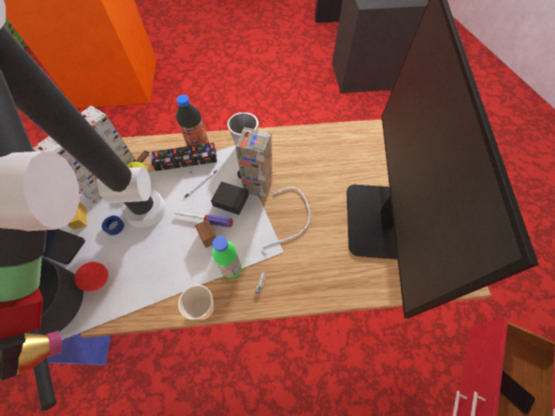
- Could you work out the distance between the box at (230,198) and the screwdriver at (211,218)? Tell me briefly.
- Best guess: 77 millimetres.
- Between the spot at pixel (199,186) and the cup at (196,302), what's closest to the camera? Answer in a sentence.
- The nearer one is the cup at (196,302).
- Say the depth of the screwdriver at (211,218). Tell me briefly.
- Looks like 801 millimetres.
